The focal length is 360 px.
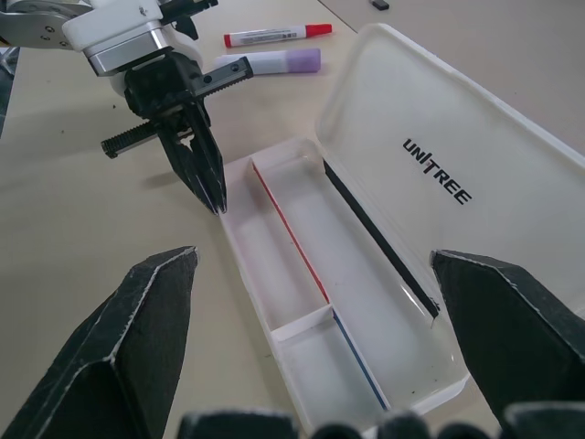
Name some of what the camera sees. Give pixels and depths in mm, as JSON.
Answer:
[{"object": "lavender marker", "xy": [271, 62], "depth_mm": 364}]

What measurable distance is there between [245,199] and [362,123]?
0.09 m

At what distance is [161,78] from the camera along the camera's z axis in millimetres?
213

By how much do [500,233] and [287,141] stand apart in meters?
0.16

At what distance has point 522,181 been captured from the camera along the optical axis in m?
0.16

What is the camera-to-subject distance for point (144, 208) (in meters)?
0.26

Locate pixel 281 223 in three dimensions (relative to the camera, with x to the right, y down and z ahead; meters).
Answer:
(-0.005, 0.002, 0.235)

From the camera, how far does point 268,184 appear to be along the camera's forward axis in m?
0.26

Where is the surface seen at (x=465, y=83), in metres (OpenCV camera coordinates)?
(0.090, -0.070, 0.184)

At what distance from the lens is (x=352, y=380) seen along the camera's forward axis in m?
0.17

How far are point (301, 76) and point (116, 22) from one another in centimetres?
21.2

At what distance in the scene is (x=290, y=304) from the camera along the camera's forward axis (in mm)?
200

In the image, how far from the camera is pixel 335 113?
0.859 ft

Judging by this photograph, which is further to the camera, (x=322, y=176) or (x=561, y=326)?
(x=322, y=176)

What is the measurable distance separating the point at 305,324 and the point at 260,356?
0.03 meters

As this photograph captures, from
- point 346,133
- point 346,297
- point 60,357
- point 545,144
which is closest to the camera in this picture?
point 60,357

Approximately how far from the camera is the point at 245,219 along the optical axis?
0.792 ft

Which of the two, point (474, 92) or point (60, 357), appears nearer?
point (60, 357)
